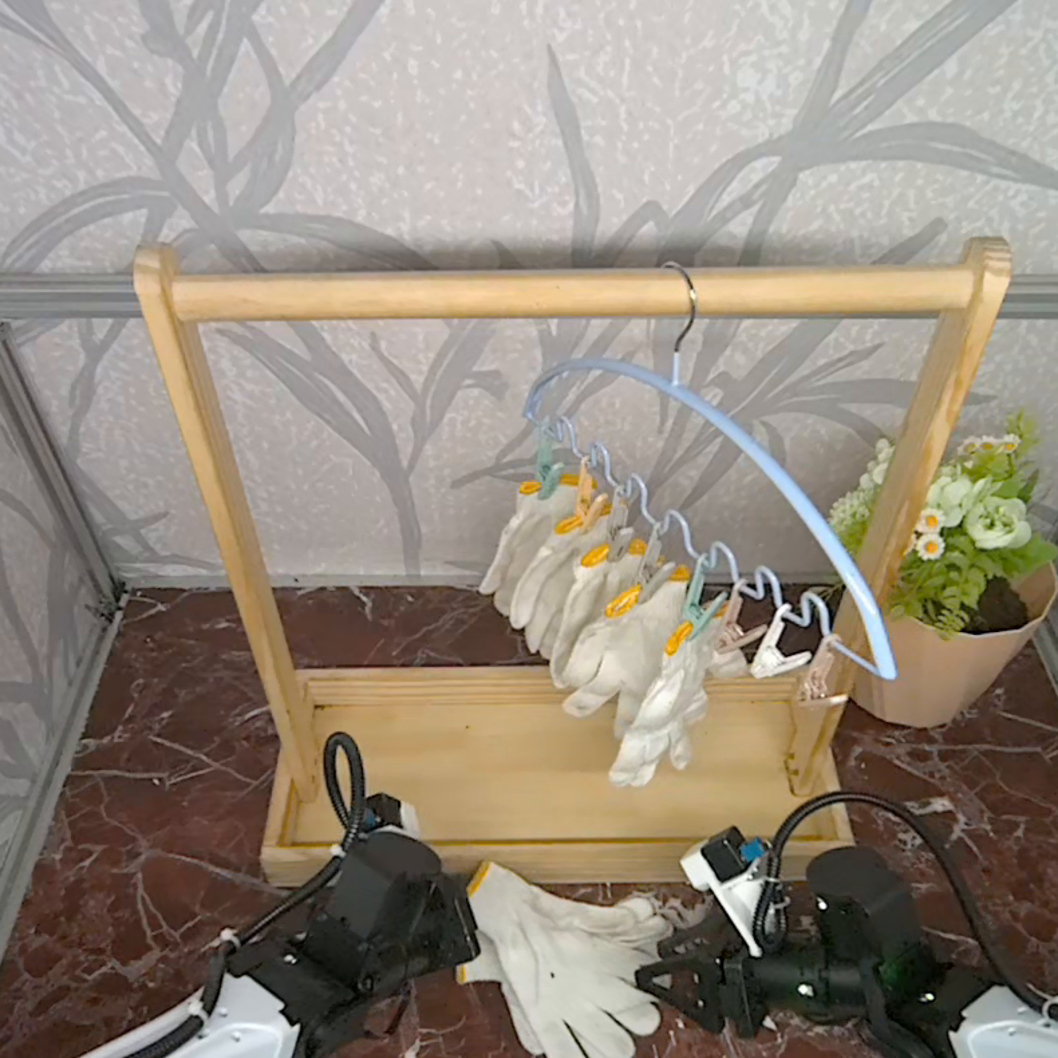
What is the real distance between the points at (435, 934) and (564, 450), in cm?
58.9
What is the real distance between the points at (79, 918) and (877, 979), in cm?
72.7
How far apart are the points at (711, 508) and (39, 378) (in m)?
0.76
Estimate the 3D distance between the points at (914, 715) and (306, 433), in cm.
74.4
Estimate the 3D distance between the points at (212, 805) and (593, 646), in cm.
45.2
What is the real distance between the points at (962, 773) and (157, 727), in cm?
88.0
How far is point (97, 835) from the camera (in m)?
1.01
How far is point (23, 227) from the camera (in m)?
0.92
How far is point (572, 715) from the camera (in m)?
0.94
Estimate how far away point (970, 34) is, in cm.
81.2
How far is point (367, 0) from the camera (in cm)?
79.1
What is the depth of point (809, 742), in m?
0.96
